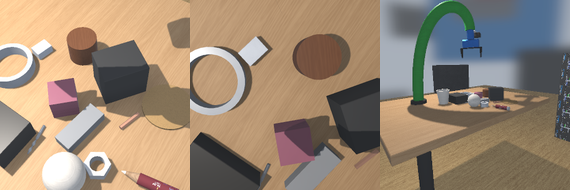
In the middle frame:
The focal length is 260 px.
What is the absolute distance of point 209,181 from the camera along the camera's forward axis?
35.6 centimetres

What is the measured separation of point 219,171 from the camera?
35.5 cm

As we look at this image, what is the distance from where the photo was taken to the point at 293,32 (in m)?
0.38

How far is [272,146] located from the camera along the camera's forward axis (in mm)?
403

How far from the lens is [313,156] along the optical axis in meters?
0.36

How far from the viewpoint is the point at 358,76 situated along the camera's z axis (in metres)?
0.40

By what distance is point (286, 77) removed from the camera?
389 millimetres

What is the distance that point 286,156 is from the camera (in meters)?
0.36

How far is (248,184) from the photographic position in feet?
1.19
